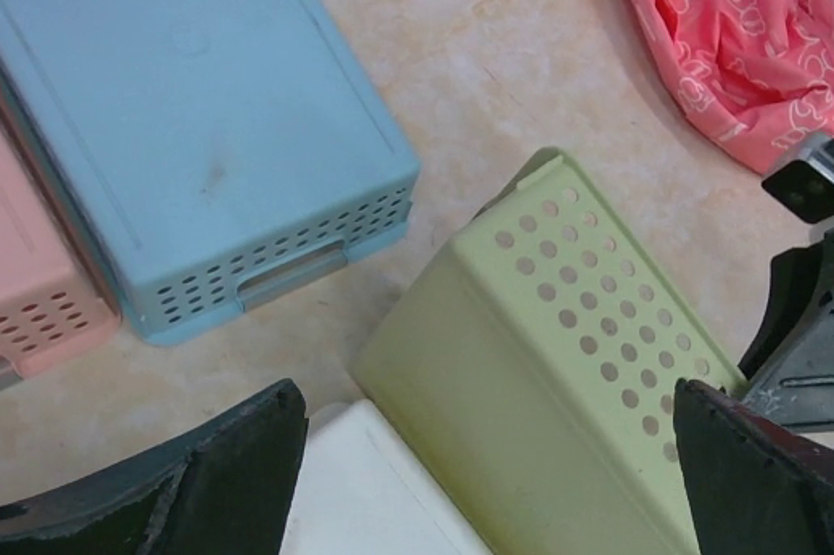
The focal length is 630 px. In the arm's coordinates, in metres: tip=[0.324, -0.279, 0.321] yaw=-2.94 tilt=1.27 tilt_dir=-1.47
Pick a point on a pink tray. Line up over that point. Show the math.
Pink tray: pixel (36, 311)
Where the gripper would land: (371, 492)
Offset right in the picture ≈ -0.186 m
Offset up in the picture ≈ 0.089 m
Picture right, in the arm's axes = (cos(yaw), sin(yaw)) = (cos(-2.94), sin(-2.94)) = (-0.980, -0.200)
Picture up, in the arm's axes = (-sin(yaw), cos(yaw)) = (0.200, -0.980)
Move = offset right · picture right + offset up · picture up = -0.186 · (-0.980, -0.200) + 0.089 · (0.200, -0.980) = (0.200, -0.050) m
Target = tip + move = (0.324, -0.279) + (0.200, -0.050) = (0.524, -0.329) m
Distance to move = √(0.200² + (-0.050)²) = 0.206 m
Lined up before moving (within 0.02 m)? 0.206 ≥ 0.02, so no
